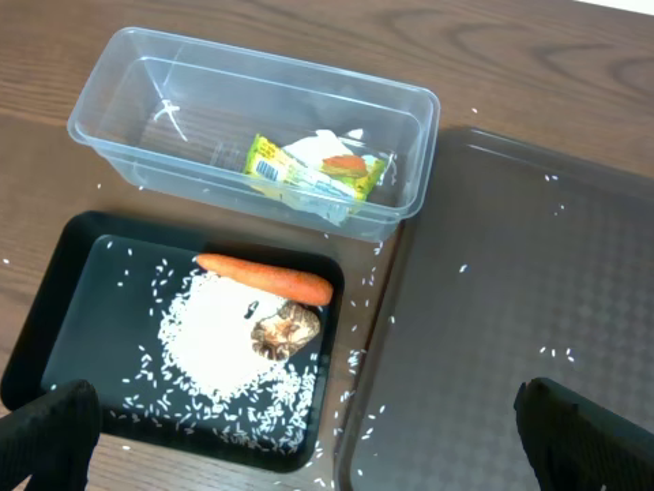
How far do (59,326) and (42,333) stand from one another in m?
0.016

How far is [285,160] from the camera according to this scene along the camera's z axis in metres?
0.429

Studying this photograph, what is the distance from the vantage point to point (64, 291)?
41.2 cm

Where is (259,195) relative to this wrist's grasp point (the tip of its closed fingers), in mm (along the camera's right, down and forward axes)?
(-58, -79, 308)

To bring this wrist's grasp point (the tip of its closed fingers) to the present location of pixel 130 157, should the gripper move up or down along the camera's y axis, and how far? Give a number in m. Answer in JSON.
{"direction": "up", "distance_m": 0.111}

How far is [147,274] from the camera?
0.431 m

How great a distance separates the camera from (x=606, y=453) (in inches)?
2.80

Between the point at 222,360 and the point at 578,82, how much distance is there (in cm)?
51.9

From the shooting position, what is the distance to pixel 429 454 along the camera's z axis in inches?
15.41

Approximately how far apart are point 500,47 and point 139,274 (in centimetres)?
50.2

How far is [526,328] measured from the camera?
433 millimetres

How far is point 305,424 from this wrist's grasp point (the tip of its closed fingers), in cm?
32.3

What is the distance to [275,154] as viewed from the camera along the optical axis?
0.432 metres

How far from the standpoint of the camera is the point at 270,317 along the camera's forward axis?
0.411 m

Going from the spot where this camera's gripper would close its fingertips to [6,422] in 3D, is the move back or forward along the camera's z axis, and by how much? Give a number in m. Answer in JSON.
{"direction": "back", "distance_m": 0.025}

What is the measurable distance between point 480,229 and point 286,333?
22.7 cm

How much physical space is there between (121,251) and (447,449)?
36.1 centimetres

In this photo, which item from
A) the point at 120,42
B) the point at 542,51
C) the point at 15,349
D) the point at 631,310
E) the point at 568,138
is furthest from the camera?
the point at 542,51

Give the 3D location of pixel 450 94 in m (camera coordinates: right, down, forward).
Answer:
(0.145, -0.178, 0.526)

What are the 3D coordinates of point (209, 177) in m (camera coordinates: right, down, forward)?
(-0.105, -0.060, 0.389)

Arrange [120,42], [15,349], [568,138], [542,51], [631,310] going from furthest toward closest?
[542,51] > [568,138] > [631,310] > [120,42] > [15,349]

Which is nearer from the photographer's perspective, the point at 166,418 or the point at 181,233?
the point at 166,418

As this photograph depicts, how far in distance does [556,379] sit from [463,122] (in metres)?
0.289

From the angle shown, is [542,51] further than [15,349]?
Yes

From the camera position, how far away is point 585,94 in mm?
535

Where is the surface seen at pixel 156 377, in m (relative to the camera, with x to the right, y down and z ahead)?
(-0.158, 0.121, 0.400)

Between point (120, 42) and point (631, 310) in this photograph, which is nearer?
point (120, 42)
